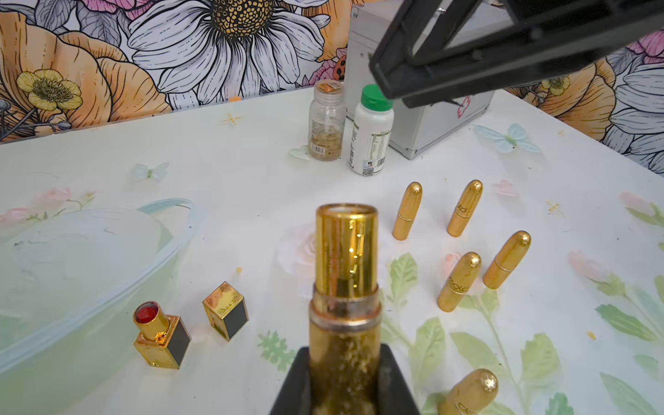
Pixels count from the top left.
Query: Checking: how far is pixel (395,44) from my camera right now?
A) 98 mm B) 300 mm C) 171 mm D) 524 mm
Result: A) 98 mm
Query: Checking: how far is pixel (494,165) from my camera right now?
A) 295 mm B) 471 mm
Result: B) 471 mm
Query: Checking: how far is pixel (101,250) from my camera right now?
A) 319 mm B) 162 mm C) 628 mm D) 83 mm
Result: A) 319 mm
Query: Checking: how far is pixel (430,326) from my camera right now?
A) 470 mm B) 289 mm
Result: B) 289 mm
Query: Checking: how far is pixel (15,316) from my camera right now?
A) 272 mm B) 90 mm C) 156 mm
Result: A) 272 mm
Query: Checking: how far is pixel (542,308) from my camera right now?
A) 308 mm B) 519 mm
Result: A) 308 mm
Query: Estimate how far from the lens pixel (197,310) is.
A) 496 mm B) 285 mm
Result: B) 285 mm
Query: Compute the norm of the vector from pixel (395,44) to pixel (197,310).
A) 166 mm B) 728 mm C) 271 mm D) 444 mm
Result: C) 271 mm
